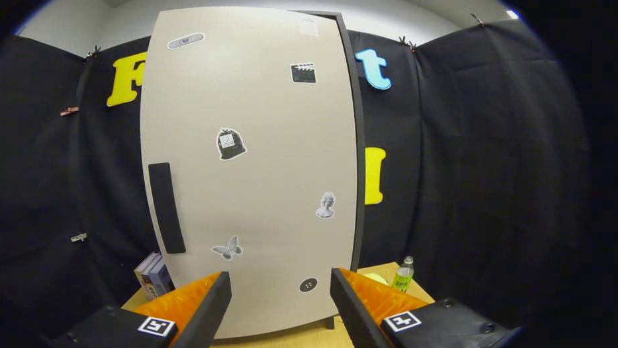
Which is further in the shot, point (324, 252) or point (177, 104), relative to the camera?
point (324, 252)

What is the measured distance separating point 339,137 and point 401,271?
58.0 cm

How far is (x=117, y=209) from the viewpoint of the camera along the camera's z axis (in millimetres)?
709

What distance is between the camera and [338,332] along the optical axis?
0.495 m

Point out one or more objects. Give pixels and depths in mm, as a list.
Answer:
- small green-labelled bottle (403,274): 628 mm
- dark vertical handle (167,207): 268 mm
- tall shoe cabinet (253,166): 331 mm

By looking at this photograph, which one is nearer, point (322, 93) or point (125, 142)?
point (322, 93)

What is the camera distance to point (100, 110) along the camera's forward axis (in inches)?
25.20

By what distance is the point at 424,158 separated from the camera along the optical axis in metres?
1.160

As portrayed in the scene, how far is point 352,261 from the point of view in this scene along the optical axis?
452 millimetres

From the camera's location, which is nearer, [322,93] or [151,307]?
[151,307]

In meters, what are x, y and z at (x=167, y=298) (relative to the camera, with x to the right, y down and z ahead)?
(-0.074, 0.078, 0.081)

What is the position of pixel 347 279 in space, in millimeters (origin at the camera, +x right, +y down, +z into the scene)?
(27, 76, 122)

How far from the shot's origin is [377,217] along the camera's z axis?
113.9 centimetres

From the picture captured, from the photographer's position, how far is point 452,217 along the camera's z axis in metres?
0.967

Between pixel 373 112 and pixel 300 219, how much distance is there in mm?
895

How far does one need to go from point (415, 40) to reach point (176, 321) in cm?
178.0

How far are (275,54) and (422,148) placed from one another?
111.3 cm

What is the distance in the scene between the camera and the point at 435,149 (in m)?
1.092
